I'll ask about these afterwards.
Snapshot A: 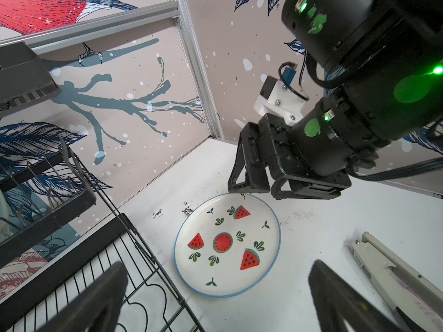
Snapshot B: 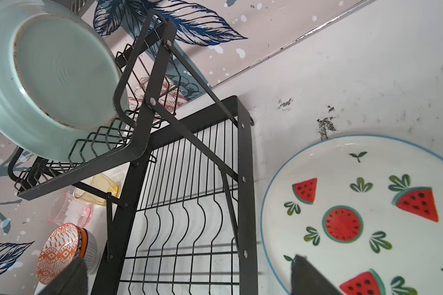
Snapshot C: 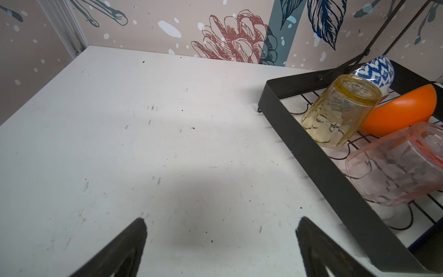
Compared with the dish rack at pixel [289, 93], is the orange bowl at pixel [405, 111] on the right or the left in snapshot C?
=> right
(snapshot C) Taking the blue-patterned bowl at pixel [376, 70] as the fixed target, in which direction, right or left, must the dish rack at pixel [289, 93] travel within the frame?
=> right
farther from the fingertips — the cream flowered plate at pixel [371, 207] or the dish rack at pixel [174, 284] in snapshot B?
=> dish rack
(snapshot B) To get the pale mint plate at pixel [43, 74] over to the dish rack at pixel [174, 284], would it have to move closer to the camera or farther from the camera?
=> farther
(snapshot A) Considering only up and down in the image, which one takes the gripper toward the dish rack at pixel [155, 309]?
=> down
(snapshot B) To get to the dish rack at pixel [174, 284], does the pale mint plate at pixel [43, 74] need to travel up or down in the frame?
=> down
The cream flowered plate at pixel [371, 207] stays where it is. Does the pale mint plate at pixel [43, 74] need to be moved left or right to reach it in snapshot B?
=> right
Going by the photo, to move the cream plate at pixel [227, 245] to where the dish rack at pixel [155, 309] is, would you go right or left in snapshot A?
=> left
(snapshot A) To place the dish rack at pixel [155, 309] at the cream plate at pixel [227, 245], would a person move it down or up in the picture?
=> up
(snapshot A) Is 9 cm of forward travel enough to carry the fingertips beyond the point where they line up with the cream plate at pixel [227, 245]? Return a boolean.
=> false
